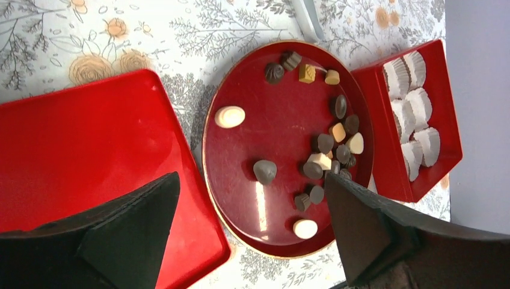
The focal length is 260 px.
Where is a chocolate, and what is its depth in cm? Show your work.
Pixel: (275, 70)
Endpoints: (274, 62), (274, 83)
Apparent size = 83 − 62 = 21 px
Actual size ≈ 2.8 cm
Depth = focal length × actual size / apparent size = 260 × 2.8 / 21 = 34.7 cm
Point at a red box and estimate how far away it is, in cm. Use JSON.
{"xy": [396, 188], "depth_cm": 45.1}
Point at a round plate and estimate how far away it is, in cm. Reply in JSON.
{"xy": [285, 108], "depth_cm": 37.5}
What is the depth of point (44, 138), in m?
0.239
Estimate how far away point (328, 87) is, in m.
0.416
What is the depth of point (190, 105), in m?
0.309
